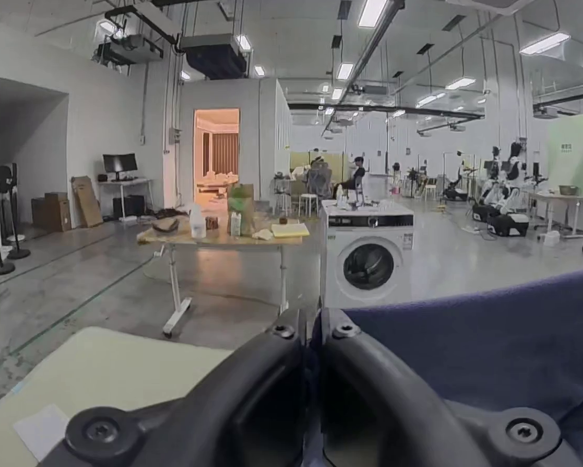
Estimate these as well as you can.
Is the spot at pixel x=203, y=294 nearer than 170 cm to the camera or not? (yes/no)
no

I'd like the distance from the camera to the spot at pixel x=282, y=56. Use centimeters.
approx. 785.6 cm

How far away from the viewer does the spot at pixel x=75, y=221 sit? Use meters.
approx. 4.284 m

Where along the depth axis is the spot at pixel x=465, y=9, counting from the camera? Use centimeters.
approx. 508.1 cm

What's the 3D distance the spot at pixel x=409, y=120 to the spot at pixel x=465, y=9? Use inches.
approx. 139.4 in

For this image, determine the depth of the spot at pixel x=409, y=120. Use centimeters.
approx. 740.3 cm

